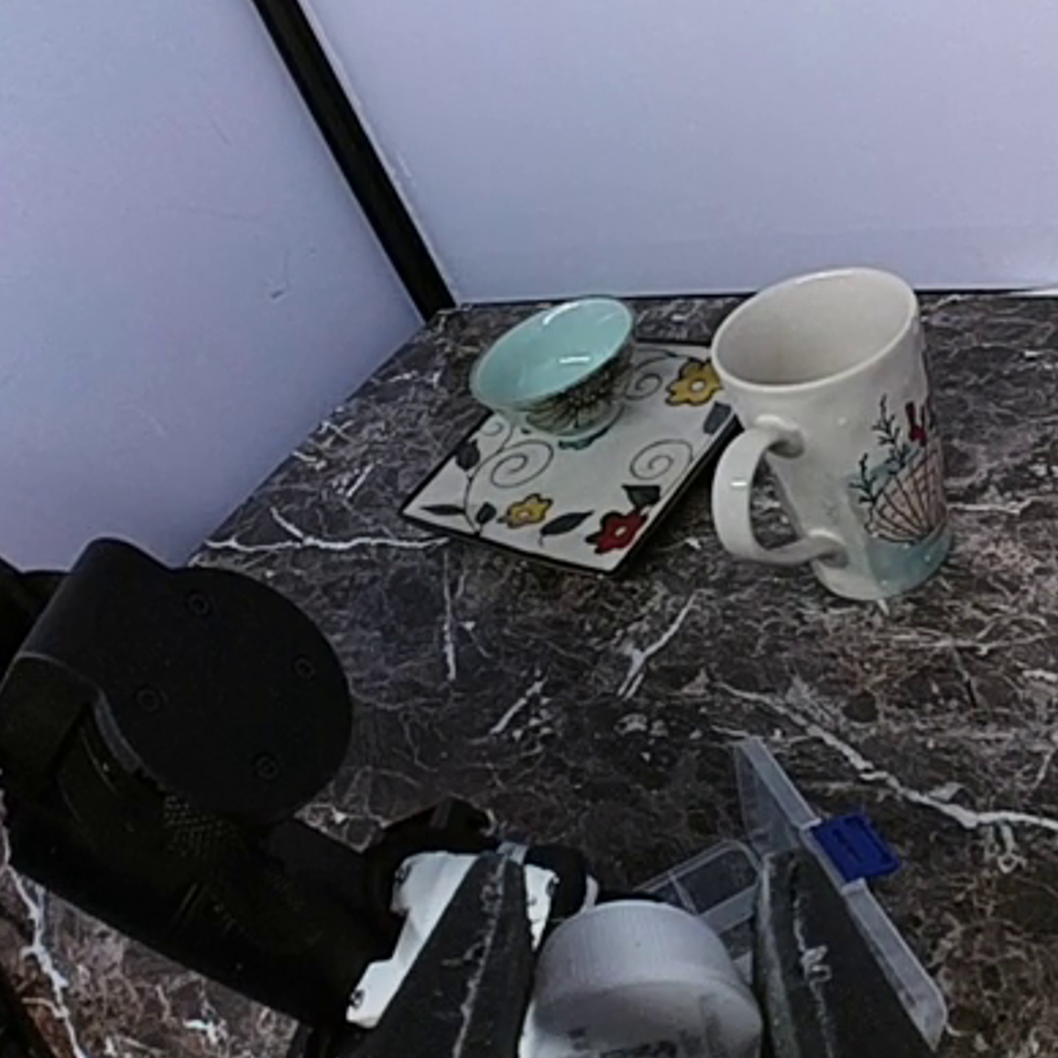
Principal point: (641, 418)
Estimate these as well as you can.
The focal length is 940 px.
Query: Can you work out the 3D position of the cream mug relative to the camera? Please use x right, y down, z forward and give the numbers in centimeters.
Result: 8.4, 1.7, 38.1
